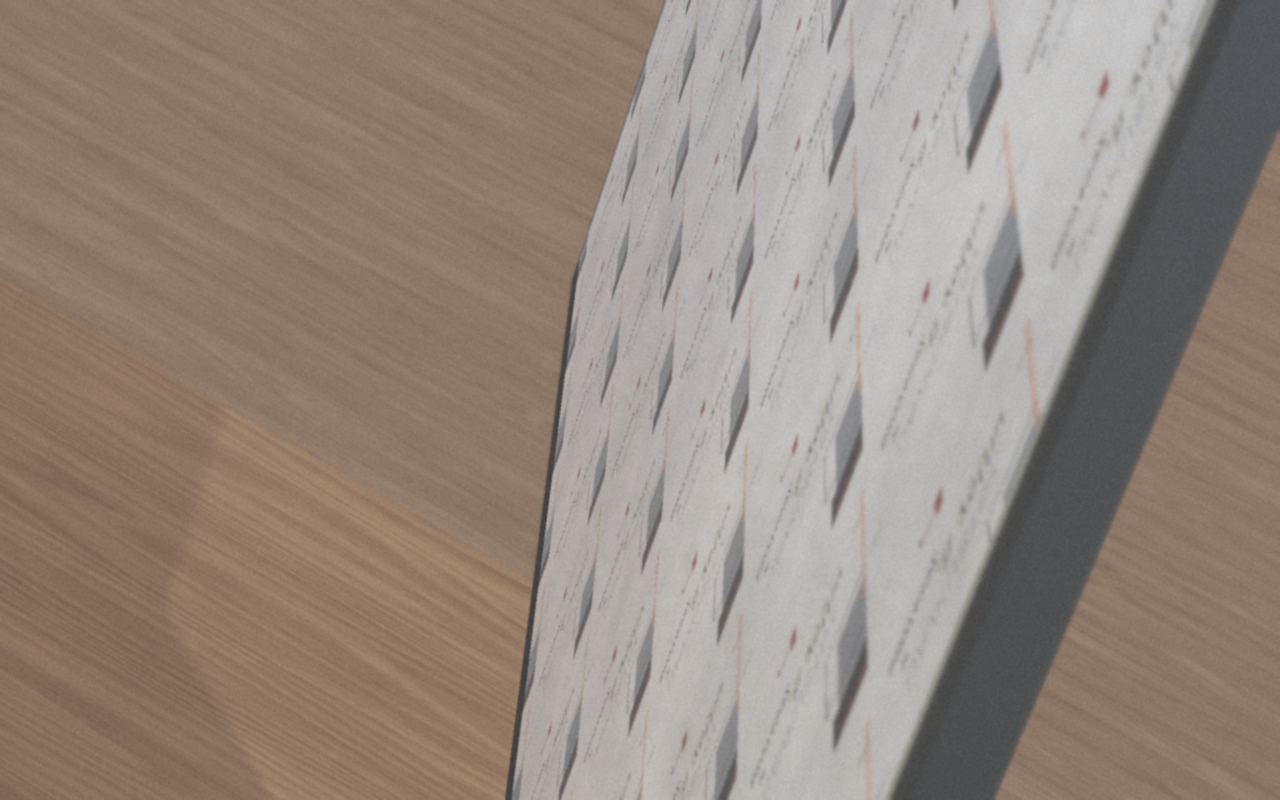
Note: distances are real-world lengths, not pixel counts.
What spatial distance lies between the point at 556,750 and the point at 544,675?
62 mm

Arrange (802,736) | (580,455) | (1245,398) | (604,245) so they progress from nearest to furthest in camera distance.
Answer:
(802,736), (580,455), (604,245), (1245,398)

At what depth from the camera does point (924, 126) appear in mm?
496

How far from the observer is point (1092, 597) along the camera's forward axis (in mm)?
2824

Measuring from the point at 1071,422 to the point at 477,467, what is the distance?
2.357 meters

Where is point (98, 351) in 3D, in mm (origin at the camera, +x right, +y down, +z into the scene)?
(-157, -14, 1099)

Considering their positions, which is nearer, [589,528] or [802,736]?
[802,736]

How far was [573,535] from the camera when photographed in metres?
0.799

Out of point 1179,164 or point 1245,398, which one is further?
point 1245,398

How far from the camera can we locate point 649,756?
22.98 inches

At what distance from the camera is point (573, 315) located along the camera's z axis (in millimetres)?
961

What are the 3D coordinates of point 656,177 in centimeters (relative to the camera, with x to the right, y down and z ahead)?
(0.4, -5.0, 84.6)

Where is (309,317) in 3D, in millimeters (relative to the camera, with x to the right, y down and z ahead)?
(-247, -62, 2833)

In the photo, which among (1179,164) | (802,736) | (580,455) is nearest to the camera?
(1179,164)

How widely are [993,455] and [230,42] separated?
2864 millimetres

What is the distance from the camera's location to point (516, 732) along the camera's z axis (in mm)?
804

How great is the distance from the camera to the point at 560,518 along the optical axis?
0.839 meters

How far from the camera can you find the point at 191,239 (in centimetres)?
288.4

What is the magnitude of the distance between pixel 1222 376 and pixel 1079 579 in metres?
2.899

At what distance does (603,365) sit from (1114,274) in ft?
1.585

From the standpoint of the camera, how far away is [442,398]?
9.145 ft

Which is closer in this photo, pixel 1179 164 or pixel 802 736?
pixel 1179 164

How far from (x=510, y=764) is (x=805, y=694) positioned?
34.1 cm
